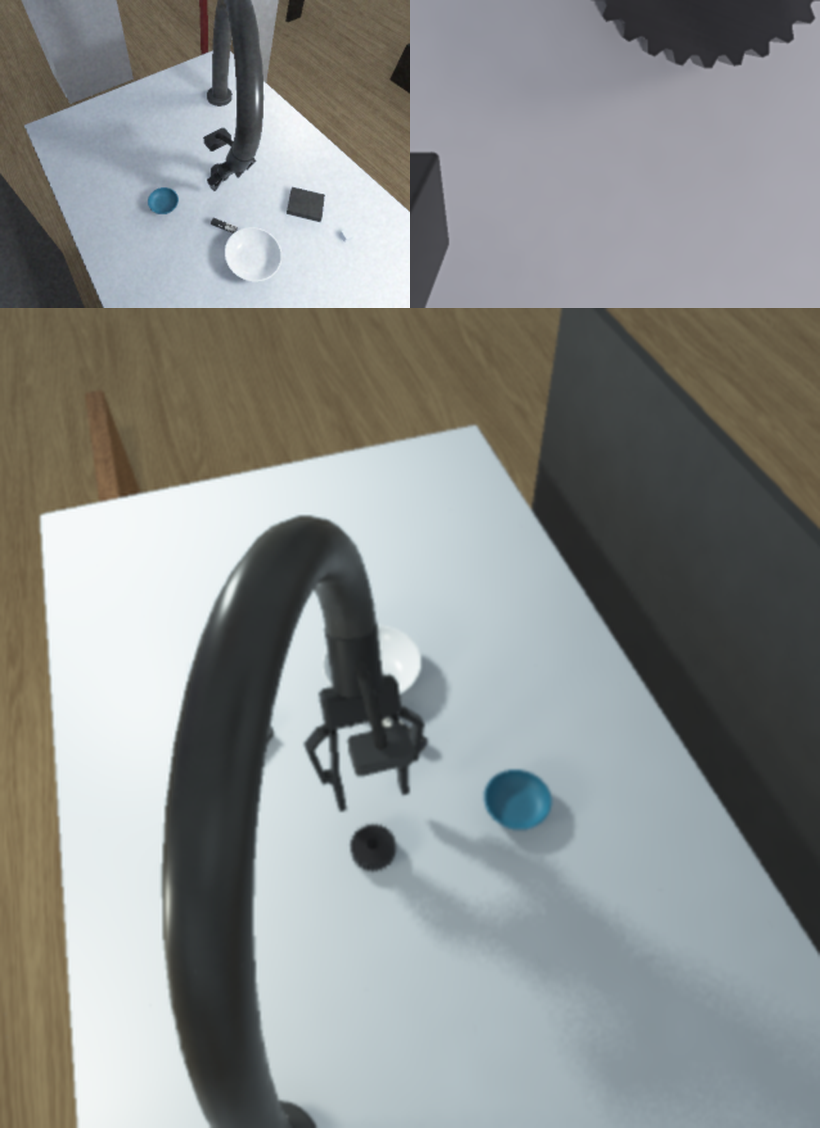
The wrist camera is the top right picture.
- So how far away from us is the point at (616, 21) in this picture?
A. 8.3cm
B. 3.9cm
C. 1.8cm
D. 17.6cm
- D
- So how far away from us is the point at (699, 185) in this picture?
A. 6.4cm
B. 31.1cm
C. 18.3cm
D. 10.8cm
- C
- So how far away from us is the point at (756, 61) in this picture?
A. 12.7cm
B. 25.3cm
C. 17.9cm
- C
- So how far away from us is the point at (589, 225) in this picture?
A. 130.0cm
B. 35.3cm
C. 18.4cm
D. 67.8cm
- C
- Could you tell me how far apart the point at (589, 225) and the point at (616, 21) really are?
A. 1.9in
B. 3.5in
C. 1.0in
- A
